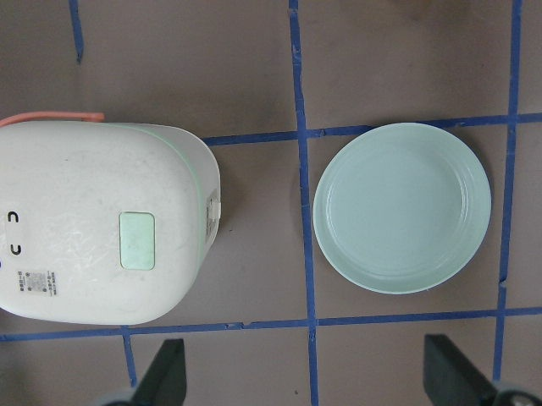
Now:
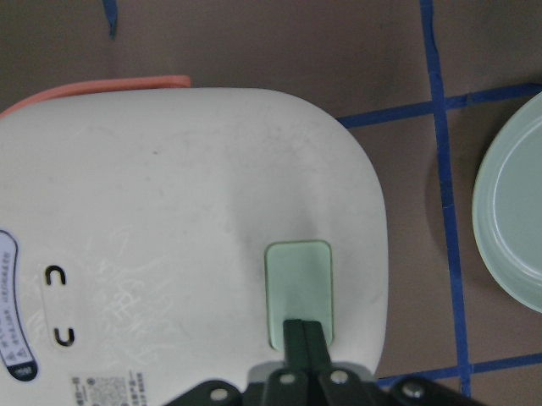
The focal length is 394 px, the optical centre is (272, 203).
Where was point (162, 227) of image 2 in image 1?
[68, 198]
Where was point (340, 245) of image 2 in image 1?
[159, 216]
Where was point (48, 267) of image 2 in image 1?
[10, 212]
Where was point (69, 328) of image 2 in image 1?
[18, 245]
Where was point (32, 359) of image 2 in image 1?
out of view
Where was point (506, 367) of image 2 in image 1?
[342, 324]
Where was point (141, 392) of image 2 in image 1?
[53, 283]
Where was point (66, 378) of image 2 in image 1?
[15, 271]
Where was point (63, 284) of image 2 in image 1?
[17, 222]
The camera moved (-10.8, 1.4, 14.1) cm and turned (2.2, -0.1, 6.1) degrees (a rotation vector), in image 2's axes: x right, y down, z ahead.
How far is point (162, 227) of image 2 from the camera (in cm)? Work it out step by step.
In image 1: (68, 198)
Lens distortion: small
Without the rotation = (68, 198) rotated by (-2.2, 0.1, -6.1) degrees = (70, 235)
Parallax in x = 70 - 162 = -92 px
Pixels from centre = 70 - 272 = -202 px
Depth = (focal length * move right - pixels from centre * move ahead) / parallax = (394 * (-10.8) - (-202) * 14.1) / (-92) = (-4255.2 - (-2848.2)) / (-92) = -1407 / (-92) = 15.3 cm
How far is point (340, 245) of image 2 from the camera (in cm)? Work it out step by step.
In image 1: (159, 216)
Lens distortion: small
Without the rotation = (159, 216) rotated by (-2.2, 0.1, -6.1) degrees = (162, 243)
Parallax in x = 162 - 340 = -178 px
Pixels from centre = 162 - 272 = -110 px
Depth = (focal length * move right - pixels from centre * move ahead) / parallax = (394 * (-10.8) - (-110) * 14.1) / (-178) = (-4255.2 - (-1551)) / (-178) = -2704.2 / (-178) = 15.2 cm
